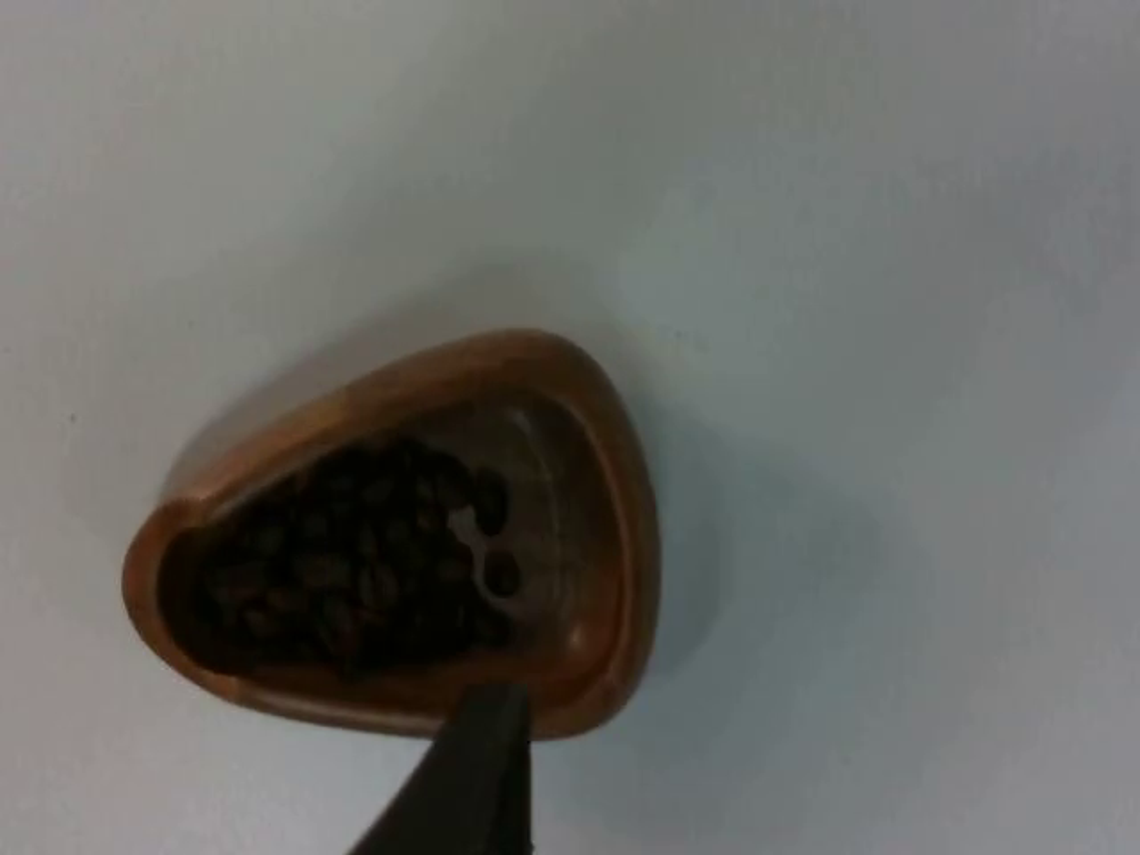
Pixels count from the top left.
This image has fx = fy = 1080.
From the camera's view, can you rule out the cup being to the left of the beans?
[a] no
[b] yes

b

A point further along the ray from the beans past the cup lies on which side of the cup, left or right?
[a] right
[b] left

a

